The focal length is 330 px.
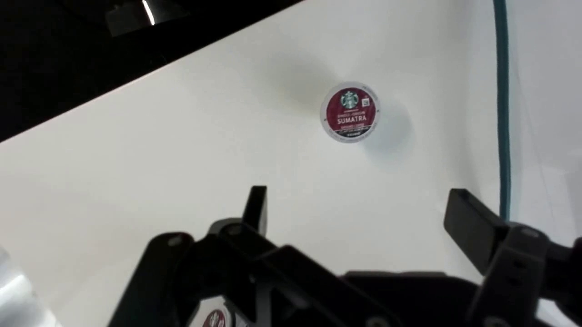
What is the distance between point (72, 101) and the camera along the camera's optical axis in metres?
1.162

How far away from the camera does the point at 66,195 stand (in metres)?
0.349

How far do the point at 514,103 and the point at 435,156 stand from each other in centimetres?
8.6

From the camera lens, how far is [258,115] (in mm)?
327

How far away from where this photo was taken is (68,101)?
116.2 centimetres

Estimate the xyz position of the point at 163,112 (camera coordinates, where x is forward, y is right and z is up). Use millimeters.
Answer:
(328, -127, 52)

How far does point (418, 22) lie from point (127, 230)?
1.173 ft

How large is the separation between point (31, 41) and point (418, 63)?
4.291 feet

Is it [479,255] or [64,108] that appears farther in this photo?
[64,108]

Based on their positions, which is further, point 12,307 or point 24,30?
point 24,30

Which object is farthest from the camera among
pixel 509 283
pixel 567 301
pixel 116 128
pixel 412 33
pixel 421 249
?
pixel 421 249

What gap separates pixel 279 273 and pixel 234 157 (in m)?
0.260

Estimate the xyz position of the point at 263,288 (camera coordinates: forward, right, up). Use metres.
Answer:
(0.094, -0.008, -0.035)

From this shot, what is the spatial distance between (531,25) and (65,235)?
0.507 m

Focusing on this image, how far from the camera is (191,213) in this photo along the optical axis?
354mm

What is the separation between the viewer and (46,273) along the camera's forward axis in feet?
1.219

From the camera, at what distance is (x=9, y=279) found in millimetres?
373

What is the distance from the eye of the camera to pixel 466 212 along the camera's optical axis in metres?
0.141

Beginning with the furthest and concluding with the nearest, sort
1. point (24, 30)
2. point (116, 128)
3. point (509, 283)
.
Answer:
point (24, 30), point (116, 128), point (509, 283)

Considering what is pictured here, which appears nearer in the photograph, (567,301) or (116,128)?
(567,301)

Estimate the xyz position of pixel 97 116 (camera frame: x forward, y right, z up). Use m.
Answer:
(0.329, -0.193, 0.048)

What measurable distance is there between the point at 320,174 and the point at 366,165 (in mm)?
48

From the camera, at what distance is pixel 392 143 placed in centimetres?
33.2
